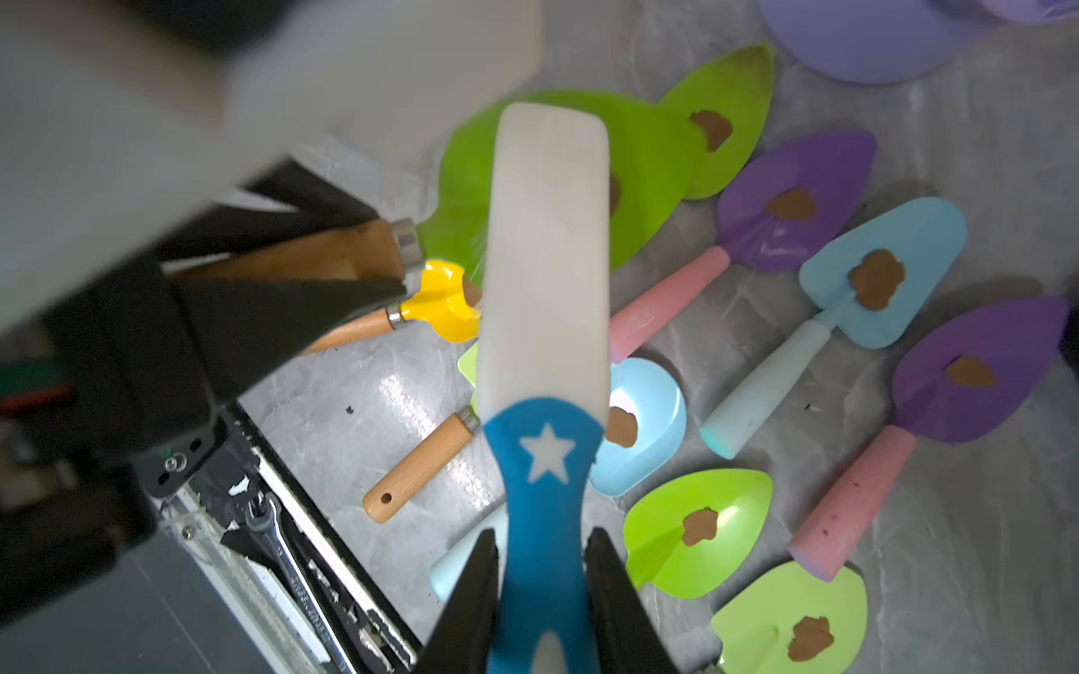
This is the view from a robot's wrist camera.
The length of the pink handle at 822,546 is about 10.3 centimeters.
